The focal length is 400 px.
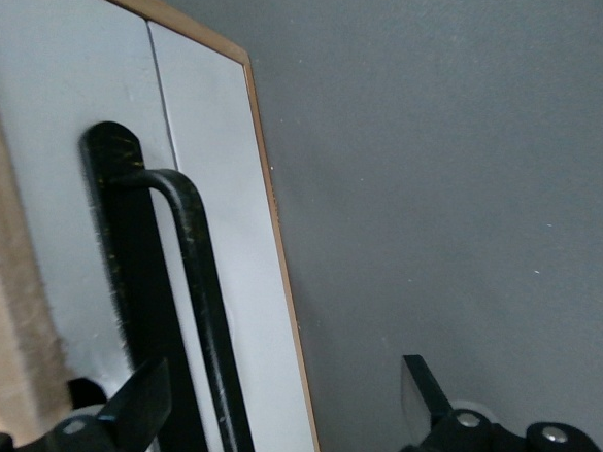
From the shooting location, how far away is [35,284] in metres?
0.12

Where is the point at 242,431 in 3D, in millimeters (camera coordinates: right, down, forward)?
(-25, 87, 167)

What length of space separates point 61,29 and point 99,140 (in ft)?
0.13

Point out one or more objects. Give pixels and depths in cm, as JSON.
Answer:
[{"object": "drawer", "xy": [71, 187], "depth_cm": 14.1}]

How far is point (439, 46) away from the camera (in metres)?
0.26

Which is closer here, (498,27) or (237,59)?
(498,27)

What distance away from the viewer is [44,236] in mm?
129

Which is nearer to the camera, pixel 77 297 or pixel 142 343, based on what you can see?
pixel 77 297

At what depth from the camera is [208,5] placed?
306 mm

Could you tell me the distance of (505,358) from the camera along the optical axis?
0.910ft

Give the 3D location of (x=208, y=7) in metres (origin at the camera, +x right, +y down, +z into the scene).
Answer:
(-0.070, -0.166, 0.306)

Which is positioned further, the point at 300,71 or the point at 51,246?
the point at 300,71

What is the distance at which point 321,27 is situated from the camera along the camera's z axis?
0.28 metres

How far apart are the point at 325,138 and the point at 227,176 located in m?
0.09

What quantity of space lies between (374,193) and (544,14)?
0.491 feet

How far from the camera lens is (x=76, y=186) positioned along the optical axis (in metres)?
0.14

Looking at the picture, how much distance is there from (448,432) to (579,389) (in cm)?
23.4

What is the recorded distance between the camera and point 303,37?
0.29 m
